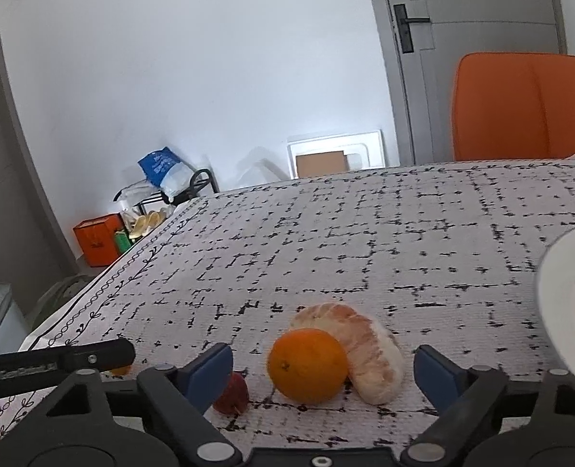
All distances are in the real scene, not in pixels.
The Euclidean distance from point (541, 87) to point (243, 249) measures 697mm.
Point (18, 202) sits 2016mm from the camera.
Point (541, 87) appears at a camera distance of 577mm.
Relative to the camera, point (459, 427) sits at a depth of 57mm.
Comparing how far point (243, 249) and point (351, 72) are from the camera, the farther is point (351, 72).
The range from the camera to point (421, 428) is 146mm.
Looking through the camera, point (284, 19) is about 1472mm away.
